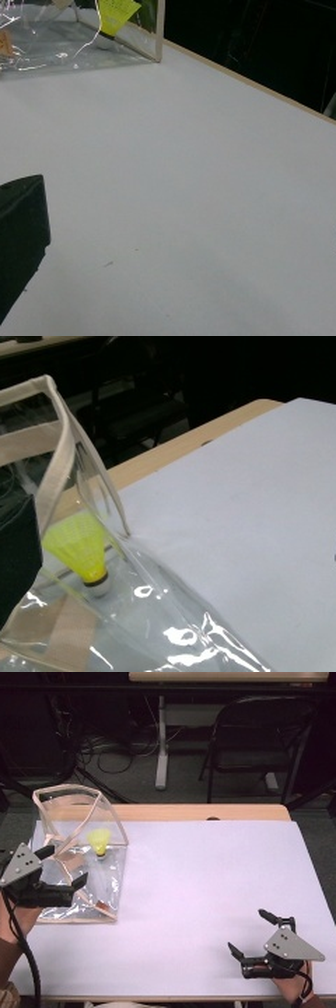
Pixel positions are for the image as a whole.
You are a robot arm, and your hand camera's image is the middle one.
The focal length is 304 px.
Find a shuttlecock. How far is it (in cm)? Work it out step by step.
Pixel: (80, 549)
Opposite edges: (71, 567), (104, 531)
Apparent span = sqrt((104 - 71)^2 + (567 - 531)^2) = 49 px
Physical span ≈ 4.7 cm
Distance = focal length * physical span / apparent span = 304 * 4.7 / 49 = 29.2 cm
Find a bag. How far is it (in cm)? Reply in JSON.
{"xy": [151, 615], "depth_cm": 28.3}
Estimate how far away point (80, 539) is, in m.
0.29
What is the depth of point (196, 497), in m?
0.43
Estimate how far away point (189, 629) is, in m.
0.27
